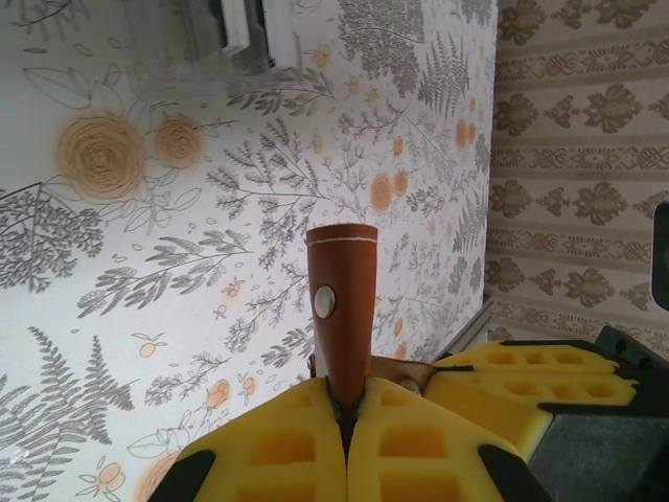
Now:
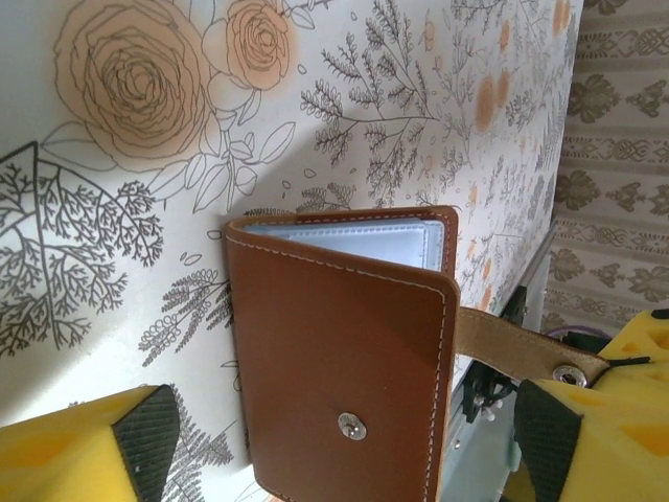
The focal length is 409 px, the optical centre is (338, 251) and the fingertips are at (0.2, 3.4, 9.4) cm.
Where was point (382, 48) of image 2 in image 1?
[274, 150]
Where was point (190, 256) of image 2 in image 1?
[119, 257]
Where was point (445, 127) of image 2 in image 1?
[338, 204]
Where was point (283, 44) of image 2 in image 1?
[195, 144]
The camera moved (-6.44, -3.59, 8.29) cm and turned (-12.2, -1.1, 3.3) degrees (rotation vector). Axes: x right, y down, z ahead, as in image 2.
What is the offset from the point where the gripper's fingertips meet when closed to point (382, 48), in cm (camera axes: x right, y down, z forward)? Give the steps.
Same point in image 1: (274, 150)
Lens distortion: small
Corrected for the turn = (274, 150) rotated by (12.2, 1.1, -3.3) degrees = (269, 56)
Parallax in x = 269 − 382 = -113 px
Pixels from centre = 269 − 338 = -69 px
Depth = (focal length × move right − pixels from centre × move ahead) / parallax = (409 × (-6.44) − (-69) × 8.29) / (-113) = (-2633.96 − (-572.01)) / (-113) = -2061.95 / (-113) = 18.2 cm
Right of the camera = (x − centre x) × depth / focal length = (382 − 338) × 18.2 / 409 = 2.0 cm
Down from the camera = (y − centre y) × depth / focal length = (48 − 251) × 18.2 / 409 = -9.0 cm
Offset = (right, down, depth) − fingertips = (2.0, -9.0, 18.2) − (0.2, 3.4, 9.4) = (1.8, -12.4, 8.8) cm
Would closing now pinch that exact spot? no
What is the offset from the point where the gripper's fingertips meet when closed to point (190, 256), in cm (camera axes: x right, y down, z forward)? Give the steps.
Same point in image 1: (119, 257)
Lens distortion: small
Corrected for the turn = (119, 257) rotated by (12.2, 1.1, -3.3) degrees = (124, 182)
Parallax in y = 182 − 256 = -74 px
Pixels from centre = 182 − 251 = -69 px
Depth = (focal length × move down − pixels from centre × move ahead) / parallax = (409 × (-3.59) − (-69) × 8.29) / (-74) = (-1468.31 − (-572.01)) / (-74) = -896.3 / (-74) = 12.1 cm
Right of the camera = (x − centre x) × depth / focal length = (190 − 338) × 12.1 / 409 = -4.4 cm
Down from the camera = (y − centre y) × depth / focal length = (256 − 251) × 12.1 / 409 = 0.1 cm
Offset = (right, down, depth) − fingertips = (-4.4, 0.1, 12.1) − (0.2, 3.4, 9.4) = (-4.6, -3.3, 2.7) cm
Would closing now pinch that exact spot? no
